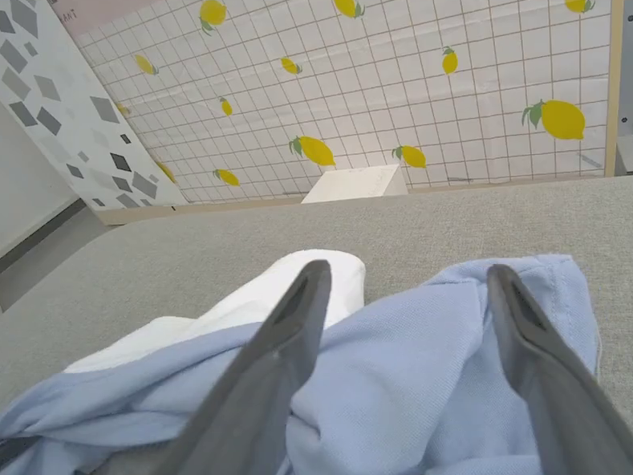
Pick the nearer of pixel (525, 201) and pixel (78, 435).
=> Pixel (78, 435).
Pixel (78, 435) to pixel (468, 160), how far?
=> 84.1 cm.
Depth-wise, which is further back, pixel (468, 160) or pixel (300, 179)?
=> Pixel (300, 179).
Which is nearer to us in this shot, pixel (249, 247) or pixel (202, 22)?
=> Pixel (249, 247).
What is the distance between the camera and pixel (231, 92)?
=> 105.2 cm.
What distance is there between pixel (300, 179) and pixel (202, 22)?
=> 43.8 cm.
